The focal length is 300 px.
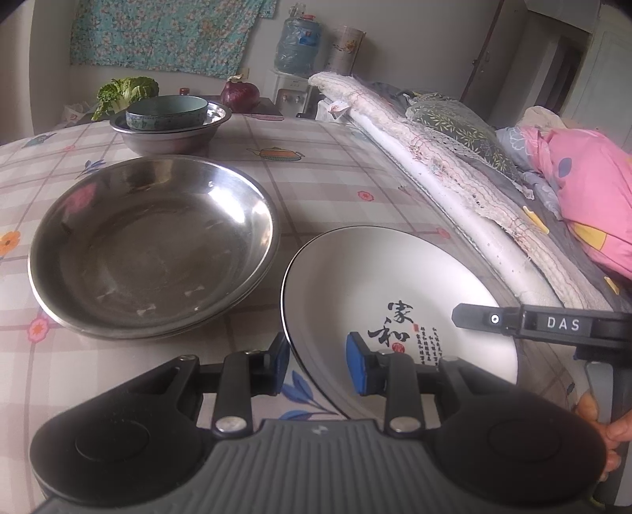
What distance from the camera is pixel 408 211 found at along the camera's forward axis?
1.185 feet

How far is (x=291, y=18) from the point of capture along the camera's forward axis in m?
1.369

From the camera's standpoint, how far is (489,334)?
199 mm

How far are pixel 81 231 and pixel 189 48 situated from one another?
197.5 cm

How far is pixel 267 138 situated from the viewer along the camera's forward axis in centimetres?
42.0

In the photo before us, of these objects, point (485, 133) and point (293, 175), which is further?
point (485, 133)

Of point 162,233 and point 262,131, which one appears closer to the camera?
point 162,233

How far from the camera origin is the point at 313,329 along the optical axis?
17.0 cm

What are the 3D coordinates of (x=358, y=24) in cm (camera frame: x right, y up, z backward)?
(28.8, 175.2, -154.8)

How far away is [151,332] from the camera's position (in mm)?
130

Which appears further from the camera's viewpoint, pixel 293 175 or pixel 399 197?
pixel 399 197

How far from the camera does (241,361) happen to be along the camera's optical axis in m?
0.092

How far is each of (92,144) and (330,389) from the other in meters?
0.454

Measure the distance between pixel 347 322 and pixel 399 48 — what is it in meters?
2.431

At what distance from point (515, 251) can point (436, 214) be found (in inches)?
4.84

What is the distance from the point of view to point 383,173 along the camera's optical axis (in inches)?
16.83

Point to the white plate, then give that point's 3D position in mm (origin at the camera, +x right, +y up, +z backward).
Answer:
(395, 285), at (62, -13, -231)

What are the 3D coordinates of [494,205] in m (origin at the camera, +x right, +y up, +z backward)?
(0.251, 0.091, -0.358)
